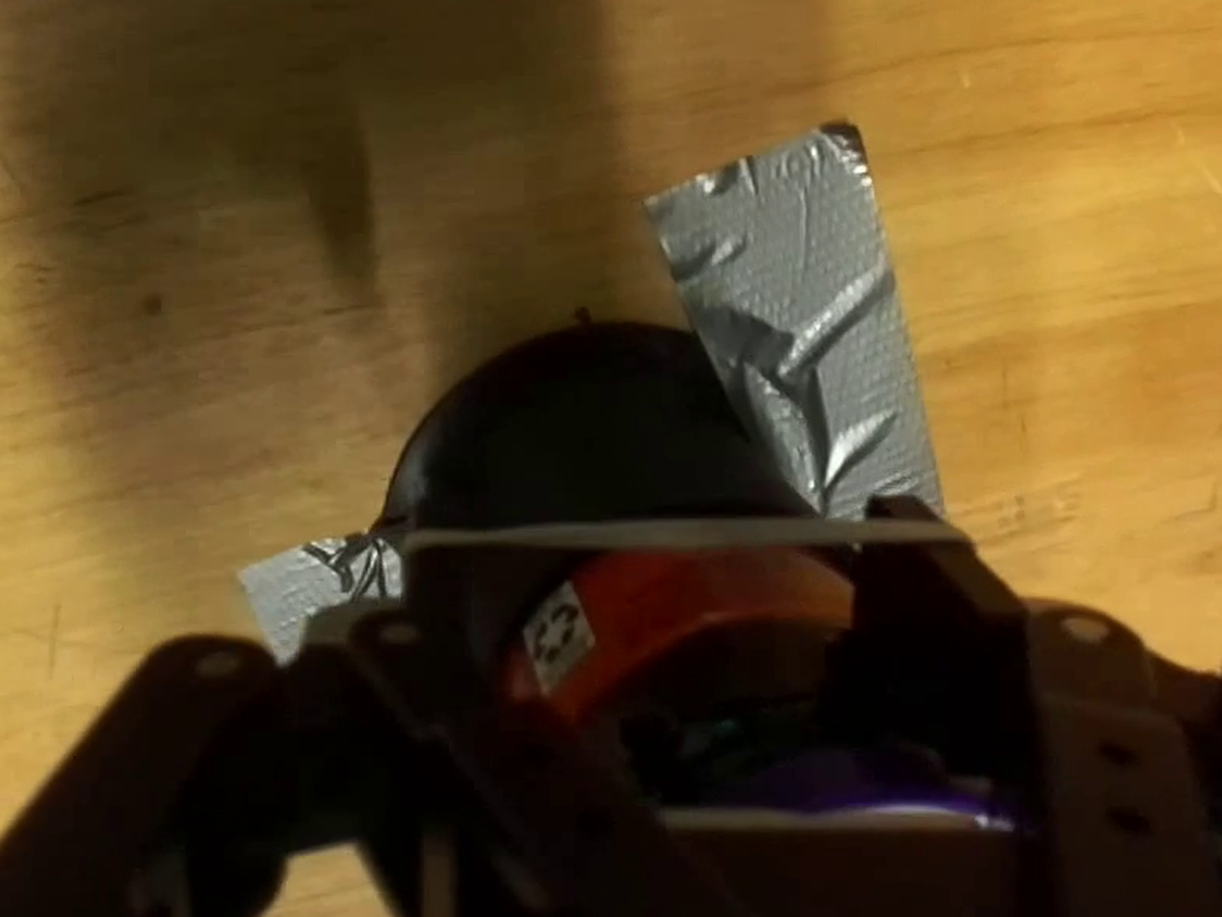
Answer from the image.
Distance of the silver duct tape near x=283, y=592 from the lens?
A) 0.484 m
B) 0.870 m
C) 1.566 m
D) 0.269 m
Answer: D
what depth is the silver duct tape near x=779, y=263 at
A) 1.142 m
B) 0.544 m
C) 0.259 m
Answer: C
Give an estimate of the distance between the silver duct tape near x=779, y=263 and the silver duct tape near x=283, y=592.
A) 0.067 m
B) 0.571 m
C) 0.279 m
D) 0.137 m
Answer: D
